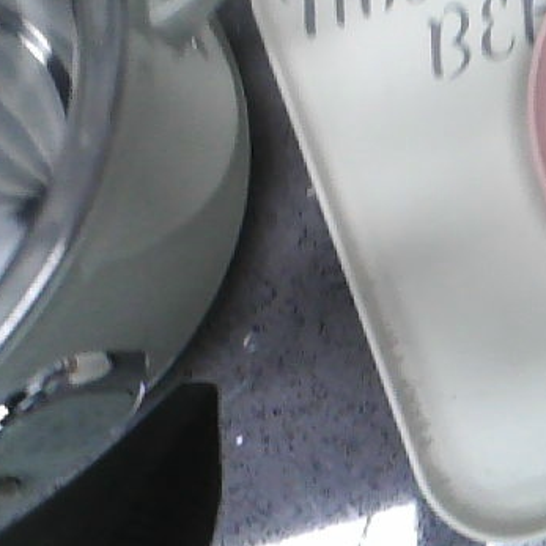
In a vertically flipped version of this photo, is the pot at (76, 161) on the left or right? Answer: Left
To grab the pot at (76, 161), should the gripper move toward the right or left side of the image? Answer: Left
